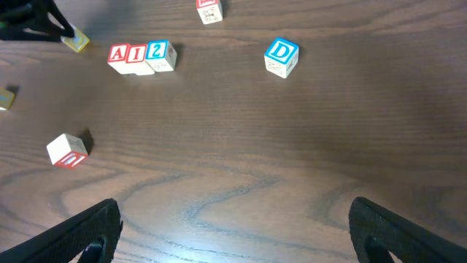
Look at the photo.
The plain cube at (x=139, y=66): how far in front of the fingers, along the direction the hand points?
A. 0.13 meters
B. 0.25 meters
B
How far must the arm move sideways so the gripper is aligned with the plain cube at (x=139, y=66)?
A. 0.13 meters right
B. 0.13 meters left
B
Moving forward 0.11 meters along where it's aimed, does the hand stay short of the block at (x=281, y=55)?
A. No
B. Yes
B
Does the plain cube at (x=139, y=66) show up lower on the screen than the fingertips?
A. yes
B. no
B
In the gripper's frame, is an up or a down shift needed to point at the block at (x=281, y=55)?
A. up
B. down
A
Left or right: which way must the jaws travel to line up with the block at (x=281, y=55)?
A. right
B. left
A
